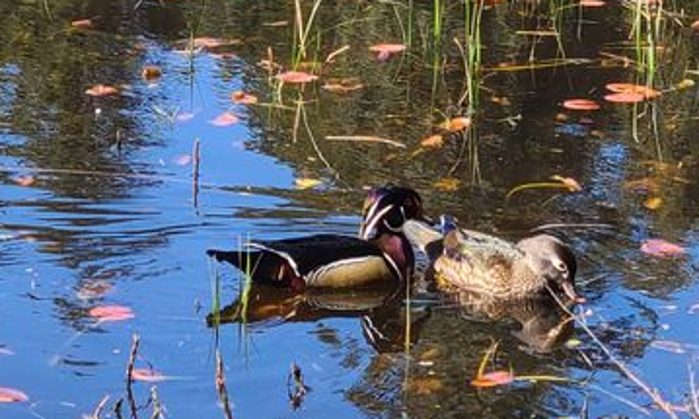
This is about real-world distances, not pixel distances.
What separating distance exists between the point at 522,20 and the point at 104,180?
4.18 m

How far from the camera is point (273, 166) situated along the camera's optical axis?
939 cm

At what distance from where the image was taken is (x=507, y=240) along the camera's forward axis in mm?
8709

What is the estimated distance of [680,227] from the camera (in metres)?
8.89

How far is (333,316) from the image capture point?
8.00 metres

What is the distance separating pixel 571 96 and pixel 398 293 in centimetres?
287

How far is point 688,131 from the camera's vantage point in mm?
10328

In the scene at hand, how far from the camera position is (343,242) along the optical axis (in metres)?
8.12

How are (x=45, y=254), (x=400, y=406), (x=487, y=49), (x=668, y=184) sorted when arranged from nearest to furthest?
1. (x=400, y=406)
2. (x=45, y=254)
3. (x=668, y=184)
4. (x=487, y=49)

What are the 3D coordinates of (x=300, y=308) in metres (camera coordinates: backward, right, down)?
(-8.04, -0.21, 0.44)

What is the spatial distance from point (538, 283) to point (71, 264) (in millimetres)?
2030

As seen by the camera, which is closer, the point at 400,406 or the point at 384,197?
the point at 400,406

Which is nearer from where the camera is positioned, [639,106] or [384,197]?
[384,197]

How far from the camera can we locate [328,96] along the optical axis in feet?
34.8

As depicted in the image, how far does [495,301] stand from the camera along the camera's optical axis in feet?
26.8

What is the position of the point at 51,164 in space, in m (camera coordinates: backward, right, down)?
(-9.20, -1.50, -0.23)

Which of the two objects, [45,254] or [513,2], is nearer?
[45,254]

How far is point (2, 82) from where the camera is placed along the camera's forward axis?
34.5 ft

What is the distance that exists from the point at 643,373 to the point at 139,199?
276 centimetres

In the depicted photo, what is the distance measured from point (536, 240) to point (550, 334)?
505 mm

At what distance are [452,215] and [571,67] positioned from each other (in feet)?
8.61

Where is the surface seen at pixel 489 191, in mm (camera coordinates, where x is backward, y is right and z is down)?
(-9371, 712, -89)

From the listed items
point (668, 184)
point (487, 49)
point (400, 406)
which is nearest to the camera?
point (400, 406)
